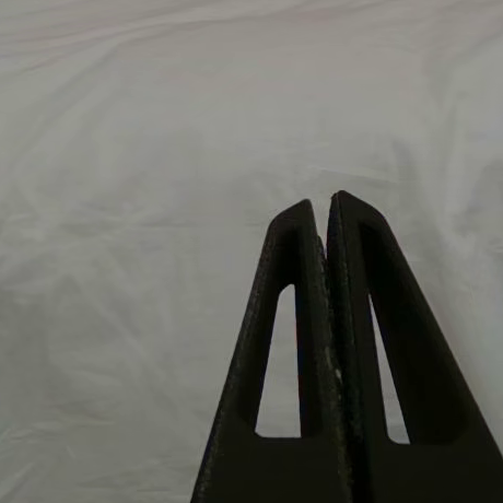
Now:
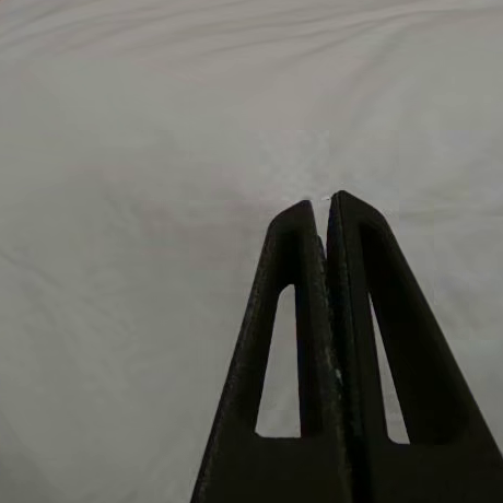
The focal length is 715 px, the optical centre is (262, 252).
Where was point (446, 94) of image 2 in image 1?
[129, 108]
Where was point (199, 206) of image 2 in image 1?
out of view
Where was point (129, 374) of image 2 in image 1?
out of view
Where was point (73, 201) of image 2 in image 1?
out of view
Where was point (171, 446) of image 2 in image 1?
out of view
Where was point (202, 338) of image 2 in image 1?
out of view
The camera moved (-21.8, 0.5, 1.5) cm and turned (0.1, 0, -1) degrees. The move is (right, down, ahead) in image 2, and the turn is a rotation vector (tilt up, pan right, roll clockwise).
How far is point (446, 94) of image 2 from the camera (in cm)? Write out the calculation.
Match in image 1: (129, 108)
Lens distortion: small
Corrected for the turn = (129, 108) rotated by (-0.1, 0, 1) degrees = (132, 107)
Disparity in x = 132 - 446 = -314 px
Pixels from centre = 132 - 262 = -130 px
Depth = (focal length * move right - pixels from centre * move ahead) / disparity = (715 * (-21.8) - (-130) * 1.5) / (-314) = (-15587 - (-195)) / (-314) = -15392 / (-314) = 49.0 cm
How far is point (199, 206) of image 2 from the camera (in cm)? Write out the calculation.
Match in image 1: out of view, so can't triangulate
Depth by eye: about 46.7 cm
